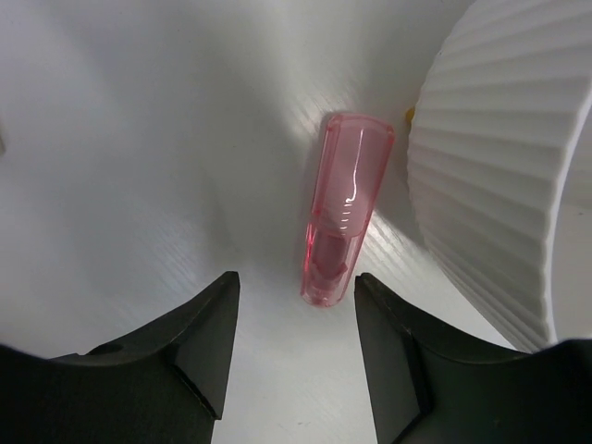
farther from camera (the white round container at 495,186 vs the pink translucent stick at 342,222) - The pink translucent stick
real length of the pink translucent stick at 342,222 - 88 millimeters
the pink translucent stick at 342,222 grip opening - 26 millimeters
